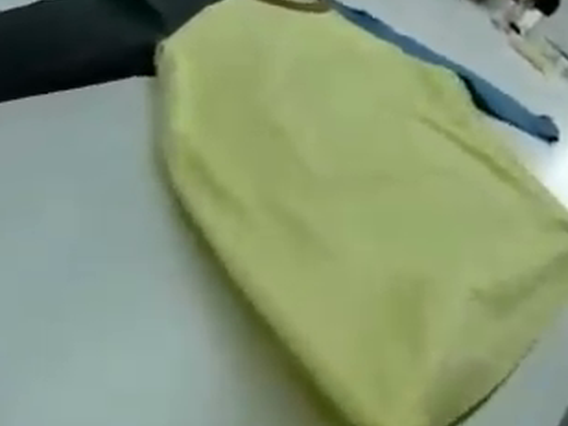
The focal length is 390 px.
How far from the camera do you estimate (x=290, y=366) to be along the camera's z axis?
139 mm

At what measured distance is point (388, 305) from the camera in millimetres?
166

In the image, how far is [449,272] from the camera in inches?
7.68

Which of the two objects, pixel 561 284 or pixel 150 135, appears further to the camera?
pixel 561 284

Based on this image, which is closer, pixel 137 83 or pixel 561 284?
pixel 137 83

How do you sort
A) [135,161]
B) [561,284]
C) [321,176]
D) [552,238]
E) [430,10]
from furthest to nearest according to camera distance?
[430,10] → [552,238] → [561,284] → [321,176] → [135,161]

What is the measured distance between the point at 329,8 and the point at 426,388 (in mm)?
418

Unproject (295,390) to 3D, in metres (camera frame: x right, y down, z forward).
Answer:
(0.002, 0.063, 0.133)

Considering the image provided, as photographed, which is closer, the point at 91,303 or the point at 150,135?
the point at 91,303

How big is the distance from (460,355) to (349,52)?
0.958 feet

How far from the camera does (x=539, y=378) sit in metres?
0.175

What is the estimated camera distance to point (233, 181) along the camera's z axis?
18.2cm

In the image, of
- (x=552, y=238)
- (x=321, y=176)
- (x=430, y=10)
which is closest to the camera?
(x=321, y=176)

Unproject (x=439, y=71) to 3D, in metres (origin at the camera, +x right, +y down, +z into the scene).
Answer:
(0.162, -0.164, 0.394)

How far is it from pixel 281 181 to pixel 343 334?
0.082 m

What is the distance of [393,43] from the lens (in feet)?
1.405

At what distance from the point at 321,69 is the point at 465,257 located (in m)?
0.185

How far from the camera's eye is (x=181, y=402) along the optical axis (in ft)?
0.384

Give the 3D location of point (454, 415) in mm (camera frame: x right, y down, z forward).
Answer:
(70, 88, 141)

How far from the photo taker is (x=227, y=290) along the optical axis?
15.1 centimetres

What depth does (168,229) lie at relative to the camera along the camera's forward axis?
159 mm

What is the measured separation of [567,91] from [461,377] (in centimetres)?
146.2
